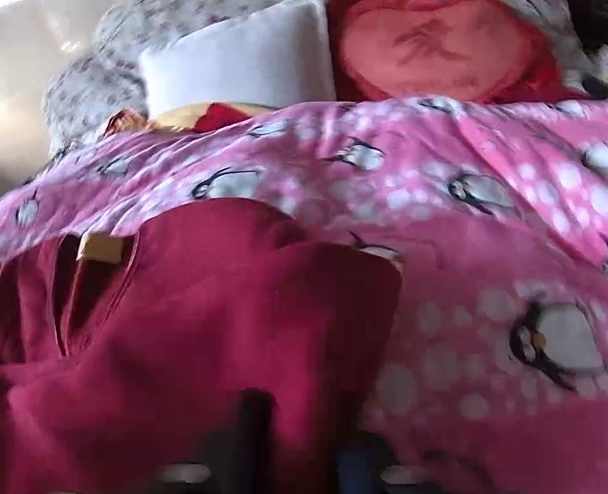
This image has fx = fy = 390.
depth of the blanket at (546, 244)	8.2 inches
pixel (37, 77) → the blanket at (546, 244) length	61.2 inches
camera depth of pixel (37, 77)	42.1 inches
